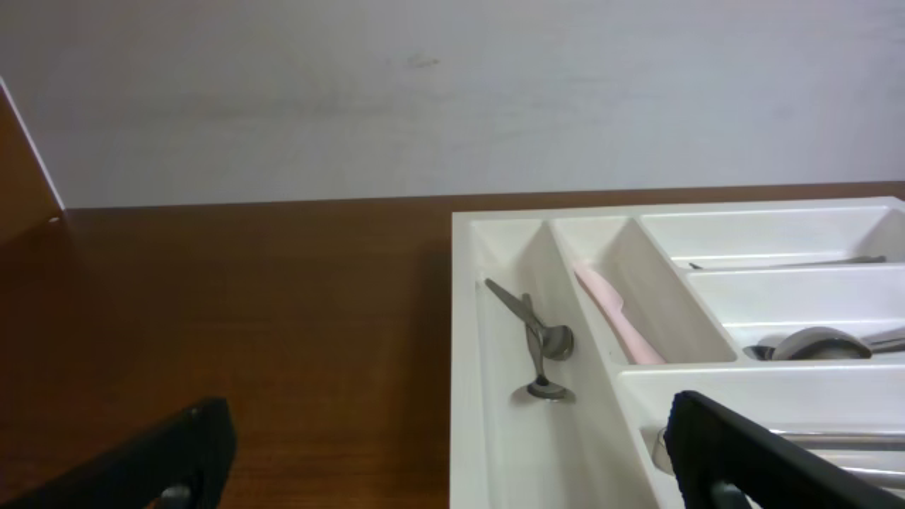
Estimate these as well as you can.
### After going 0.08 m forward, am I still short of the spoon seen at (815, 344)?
yes

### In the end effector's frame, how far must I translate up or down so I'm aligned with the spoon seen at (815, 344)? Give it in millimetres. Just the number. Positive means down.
+128

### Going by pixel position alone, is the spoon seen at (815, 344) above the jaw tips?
yes

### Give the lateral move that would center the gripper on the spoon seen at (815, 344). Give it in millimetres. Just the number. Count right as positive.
+259

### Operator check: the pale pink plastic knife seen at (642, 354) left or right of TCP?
right

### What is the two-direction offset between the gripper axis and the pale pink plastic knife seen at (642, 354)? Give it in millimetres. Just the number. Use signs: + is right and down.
[+139, +141]

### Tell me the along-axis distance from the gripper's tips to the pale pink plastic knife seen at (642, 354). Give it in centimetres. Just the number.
20

